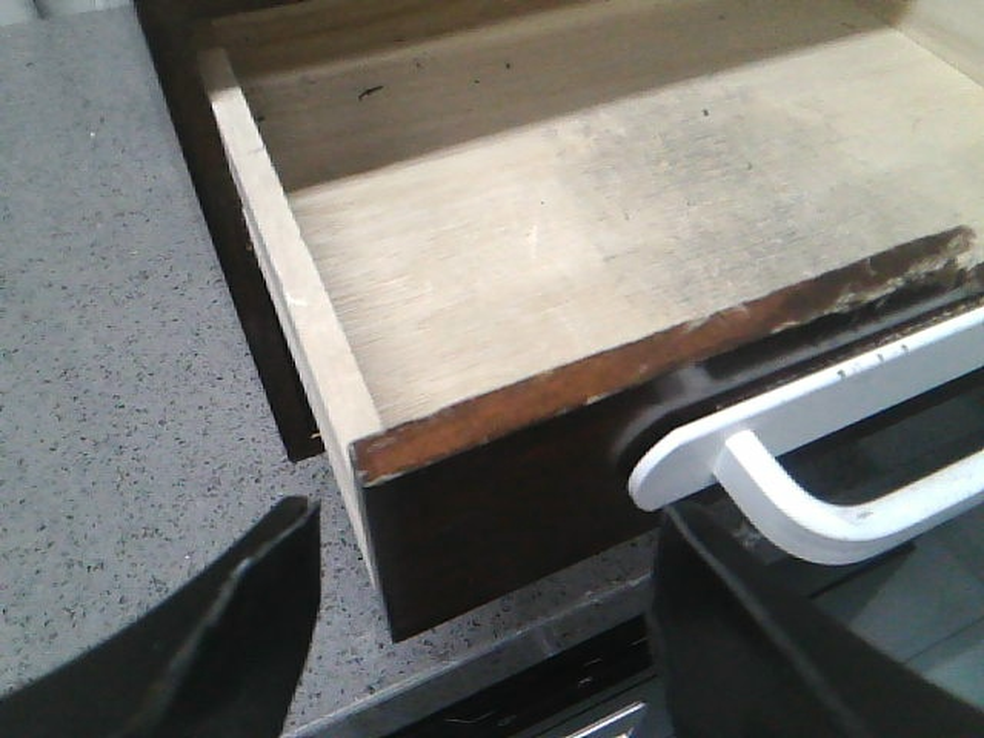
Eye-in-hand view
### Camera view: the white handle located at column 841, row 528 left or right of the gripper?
Right

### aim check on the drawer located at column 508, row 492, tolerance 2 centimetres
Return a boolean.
True

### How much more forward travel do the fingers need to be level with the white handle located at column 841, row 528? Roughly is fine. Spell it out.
Three centimetres

